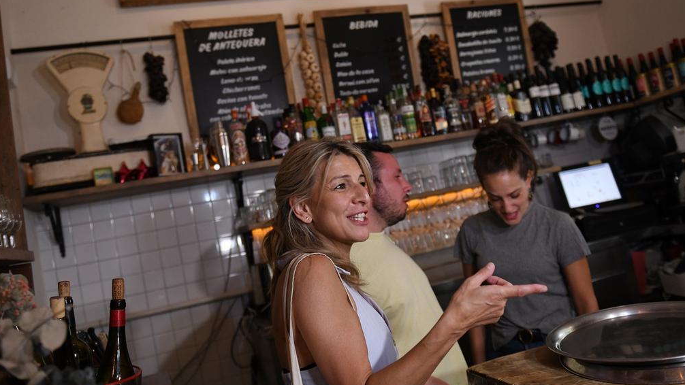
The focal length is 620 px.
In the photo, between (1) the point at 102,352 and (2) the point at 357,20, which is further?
(2) the point at 357,20

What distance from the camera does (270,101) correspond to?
13.1ft

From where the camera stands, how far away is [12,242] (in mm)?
2423

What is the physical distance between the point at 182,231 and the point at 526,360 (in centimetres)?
280

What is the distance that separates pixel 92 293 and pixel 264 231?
1.05 metres

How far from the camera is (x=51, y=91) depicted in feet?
12.0

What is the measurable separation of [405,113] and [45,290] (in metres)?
2.37

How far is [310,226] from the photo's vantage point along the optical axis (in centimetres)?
169

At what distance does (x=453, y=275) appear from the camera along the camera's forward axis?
12.0ft

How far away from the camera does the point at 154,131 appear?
150 inches

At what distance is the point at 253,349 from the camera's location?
12.3 feet

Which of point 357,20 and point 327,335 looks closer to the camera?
point 327,335

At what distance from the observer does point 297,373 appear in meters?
1.41

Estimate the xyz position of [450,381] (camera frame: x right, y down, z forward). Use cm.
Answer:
(36, 63, 208)

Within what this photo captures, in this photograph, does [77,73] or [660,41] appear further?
[660,41]

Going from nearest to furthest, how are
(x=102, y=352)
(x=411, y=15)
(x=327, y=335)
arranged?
(x=327, y=335) → (x=102, y=352) → (x=411, y=15)

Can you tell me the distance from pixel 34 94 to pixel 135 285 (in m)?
1.27

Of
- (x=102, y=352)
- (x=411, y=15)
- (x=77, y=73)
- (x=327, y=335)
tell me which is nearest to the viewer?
(x=327, y=335)

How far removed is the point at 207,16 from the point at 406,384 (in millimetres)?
3210

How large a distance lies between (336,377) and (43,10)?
3.33 metres

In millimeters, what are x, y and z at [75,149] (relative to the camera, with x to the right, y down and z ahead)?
(-1546, -247, 3611)

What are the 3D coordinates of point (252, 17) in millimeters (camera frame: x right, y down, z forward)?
(-577, -1130, 3985)

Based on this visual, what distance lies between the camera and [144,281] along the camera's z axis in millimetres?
3702
